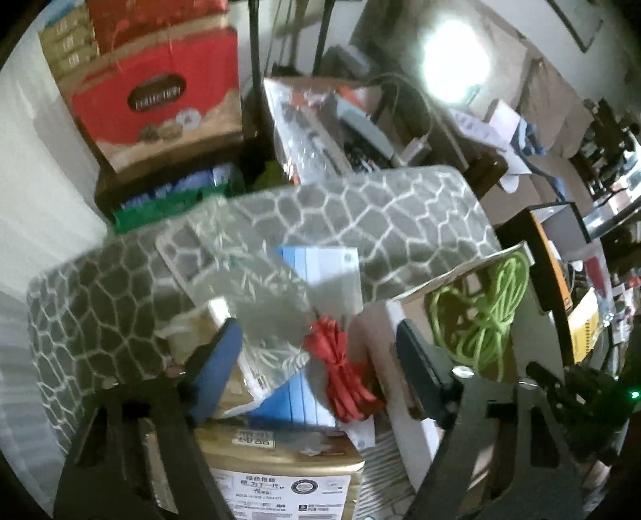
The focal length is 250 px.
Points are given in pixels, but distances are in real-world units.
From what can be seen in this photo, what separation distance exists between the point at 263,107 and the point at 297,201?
0.396 m

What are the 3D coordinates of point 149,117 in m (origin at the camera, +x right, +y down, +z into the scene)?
(-0.327, -0.274, 0.337)

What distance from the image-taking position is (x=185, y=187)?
0.553m

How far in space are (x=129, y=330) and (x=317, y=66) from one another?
93.1 centimetres

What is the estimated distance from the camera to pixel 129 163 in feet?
1.330

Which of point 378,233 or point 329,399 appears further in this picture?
point 378,233

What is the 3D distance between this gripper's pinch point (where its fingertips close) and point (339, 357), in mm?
40

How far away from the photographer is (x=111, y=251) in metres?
0.176

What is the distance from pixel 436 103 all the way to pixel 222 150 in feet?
1.589

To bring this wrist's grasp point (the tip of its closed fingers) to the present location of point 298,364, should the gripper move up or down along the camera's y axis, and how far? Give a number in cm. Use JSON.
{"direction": "down", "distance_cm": 4.5}

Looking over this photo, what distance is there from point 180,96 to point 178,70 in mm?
61

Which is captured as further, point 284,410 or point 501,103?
point 501,103

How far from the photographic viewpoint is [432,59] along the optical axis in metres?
0.400

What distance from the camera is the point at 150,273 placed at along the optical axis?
179mm

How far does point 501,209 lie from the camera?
55.3cm

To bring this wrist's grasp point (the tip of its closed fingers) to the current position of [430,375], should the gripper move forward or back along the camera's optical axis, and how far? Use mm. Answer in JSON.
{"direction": "back", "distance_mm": 59}

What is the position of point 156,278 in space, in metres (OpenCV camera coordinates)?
(-0.138, 0.017, 0.178)

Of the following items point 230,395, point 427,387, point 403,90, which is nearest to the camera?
point 427,387

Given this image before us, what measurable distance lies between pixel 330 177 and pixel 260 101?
0.863 feet

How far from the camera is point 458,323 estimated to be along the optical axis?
20.5 centimetres

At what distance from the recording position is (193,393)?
63 millimetres

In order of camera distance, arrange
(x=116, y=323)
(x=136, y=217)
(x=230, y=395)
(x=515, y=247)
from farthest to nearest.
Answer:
(x=136, y=217) → (x=515, y=247) → (x=116, y=323) → (x=230, y=395)

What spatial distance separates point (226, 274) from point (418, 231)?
18.7 centimetres

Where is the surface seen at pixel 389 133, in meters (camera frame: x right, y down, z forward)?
(0.176, -0.310, 0.544)

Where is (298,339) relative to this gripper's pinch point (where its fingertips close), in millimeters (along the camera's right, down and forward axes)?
(-15, 27, 50)

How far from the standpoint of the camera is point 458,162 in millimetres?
419

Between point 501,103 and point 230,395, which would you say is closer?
point 230,395
